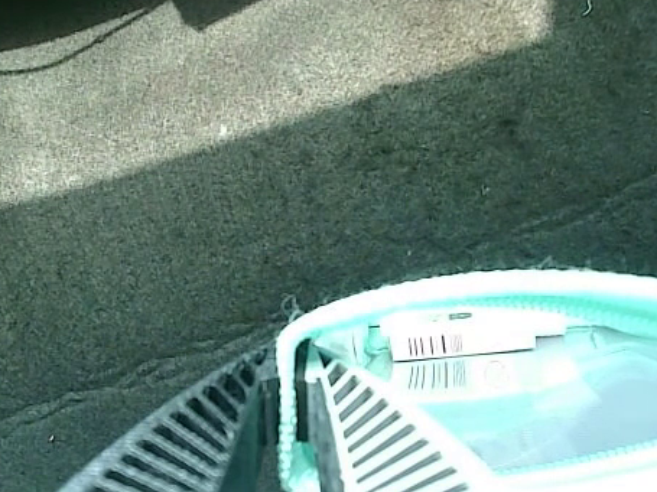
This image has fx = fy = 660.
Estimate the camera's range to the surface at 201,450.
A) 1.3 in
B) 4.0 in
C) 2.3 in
B
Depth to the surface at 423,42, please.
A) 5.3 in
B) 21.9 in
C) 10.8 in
C
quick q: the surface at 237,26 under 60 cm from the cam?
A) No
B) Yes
B
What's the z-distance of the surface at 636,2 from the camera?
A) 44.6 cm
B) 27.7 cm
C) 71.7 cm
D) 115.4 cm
B
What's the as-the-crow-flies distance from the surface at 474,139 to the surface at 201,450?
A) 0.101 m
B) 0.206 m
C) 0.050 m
B
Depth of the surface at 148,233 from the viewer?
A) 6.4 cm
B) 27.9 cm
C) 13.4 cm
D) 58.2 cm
B
